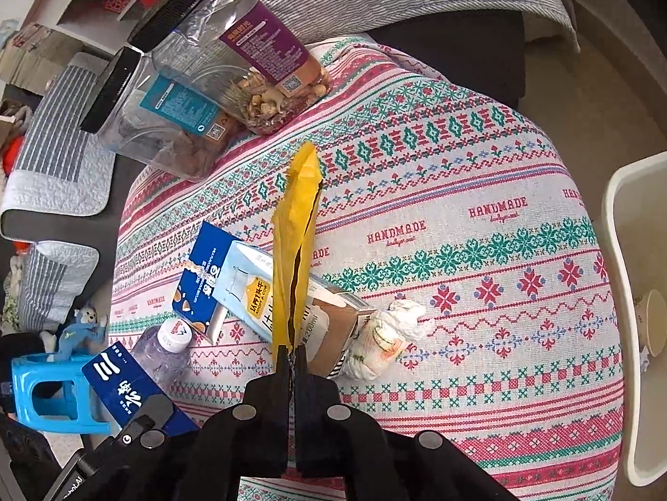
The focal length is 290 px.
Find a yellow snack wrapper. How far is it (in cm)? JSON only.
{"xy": [294, 218], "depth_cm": 13.2}
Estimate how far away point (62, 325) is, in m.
1.163
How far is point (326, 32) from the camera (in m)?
0.223
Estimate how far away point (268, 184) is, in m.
0.234
